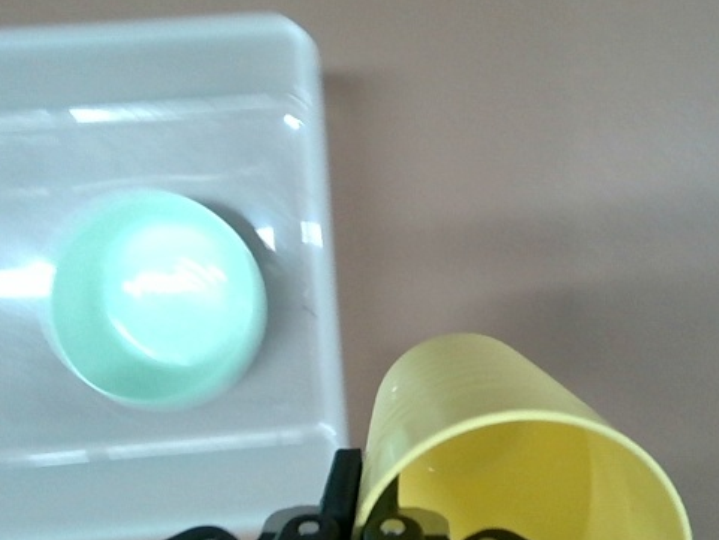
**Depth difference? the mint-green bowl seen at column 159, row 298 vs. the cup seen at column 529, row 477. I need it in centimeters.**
roughly 17.7 cm

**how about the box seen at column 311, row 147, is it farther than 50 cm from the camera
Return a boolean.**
false

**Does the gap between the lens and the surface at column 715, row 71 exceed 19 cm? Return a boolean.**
true

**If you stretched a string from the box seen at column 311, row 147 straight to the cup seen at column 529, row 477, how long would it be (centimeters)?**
roughly 23.7 cm

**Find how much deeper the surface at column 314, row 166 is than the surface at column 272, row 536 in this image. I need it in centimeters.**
roughly 23.8 cm

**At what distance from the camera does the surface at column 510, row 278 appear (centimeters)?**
roughly 36.9 cm

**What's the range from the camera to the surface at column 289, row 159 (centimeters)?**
roughly 36.6 cm

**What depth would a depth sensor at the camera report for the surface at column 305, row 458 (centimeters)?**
roughly 34.4 cm

